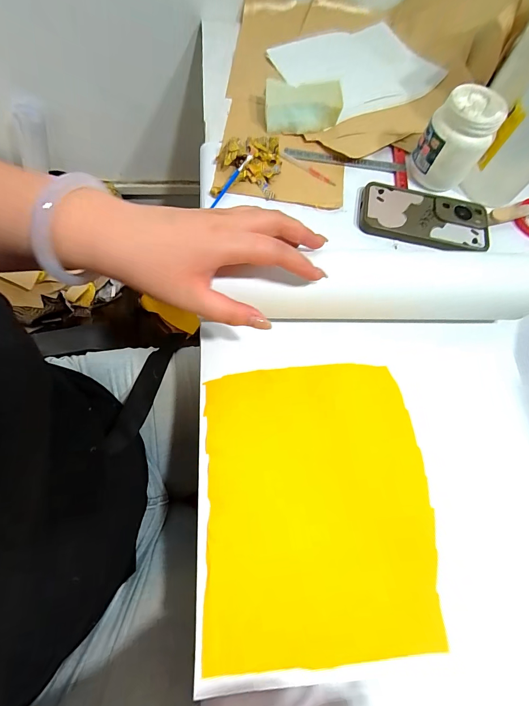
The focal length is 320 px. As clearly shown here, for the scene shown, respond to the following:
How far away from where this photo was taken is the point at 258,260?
25.0 cm

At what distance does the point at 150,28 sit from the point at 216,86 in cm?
39.7

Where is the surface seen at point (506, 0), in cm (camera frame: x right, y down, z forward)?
(36.0, -52.4, 47.8)

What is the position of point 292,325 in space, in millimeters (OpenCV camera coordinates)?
(31, -30, 351)

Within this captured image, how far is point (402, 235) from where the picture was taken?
0.397m

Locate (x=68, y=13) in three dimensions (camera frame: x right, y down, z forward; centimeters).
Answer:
(-42.3, -73.4, 69.6)

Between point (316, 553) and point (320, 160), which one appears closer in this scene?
point (316, 553)

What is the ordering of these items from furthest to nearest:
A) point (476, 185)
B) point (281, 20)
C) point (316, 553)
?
point (281, 20)
point (476, 185)
point (316, 553)

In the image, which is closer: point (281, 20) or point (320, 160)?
point (320, 160)

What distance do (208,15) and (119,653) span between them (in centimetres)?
92.3

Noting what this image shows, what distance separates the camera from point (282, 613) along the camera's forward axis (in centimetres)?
26.3

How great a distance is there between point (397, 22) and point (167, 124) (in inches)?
17.31

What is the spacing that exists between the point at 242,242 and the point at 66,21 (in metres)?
0.924

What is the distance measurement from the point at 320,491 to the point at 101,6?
972mm

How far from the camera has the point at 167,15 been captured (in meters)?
0.601

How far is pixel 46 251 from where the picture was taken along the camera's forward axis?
0.235 meters

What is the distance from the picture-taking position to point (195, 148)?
664mm

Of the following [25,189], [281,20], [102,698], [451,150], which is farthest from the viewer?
[281,20]

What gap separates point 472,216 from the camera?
41.6 centimetres

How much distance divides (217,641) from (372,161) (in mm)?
561

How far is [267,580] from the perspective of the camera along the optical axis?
27.6 centimetres

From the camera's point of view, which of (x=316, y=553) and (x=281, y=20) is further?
(x=281, y=20)

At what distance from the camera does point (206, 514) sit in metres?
0.280
